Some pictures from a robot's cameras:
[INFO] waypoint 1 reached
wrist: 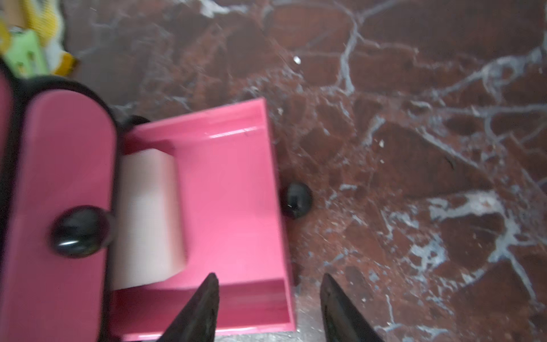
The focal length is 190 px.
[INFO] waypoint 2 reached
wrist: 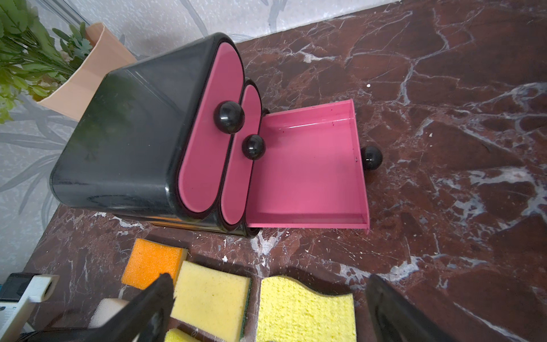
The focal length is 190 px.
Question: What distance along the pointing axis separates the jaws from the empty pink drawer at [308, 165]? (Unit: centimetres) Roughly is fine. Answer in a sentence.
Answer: In the pointing direction, the distance still to close between the jaws and the empty pink drawer at [308, 165] is 21 cm.

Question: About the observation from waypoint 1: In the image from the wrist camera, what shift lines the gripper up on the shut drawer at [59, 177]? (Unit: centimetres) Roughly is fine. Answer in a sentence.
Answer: To line the gripper up with the shut drawer at [59, 177], it should move 13 cm to the left and 3 cm up.

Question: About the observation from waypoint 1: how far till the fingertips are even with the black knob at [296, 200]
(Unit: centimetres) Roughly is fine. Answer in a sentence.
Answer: The gripper's remaining advance to be level with the black knob at [296, 200] is 7 cm.

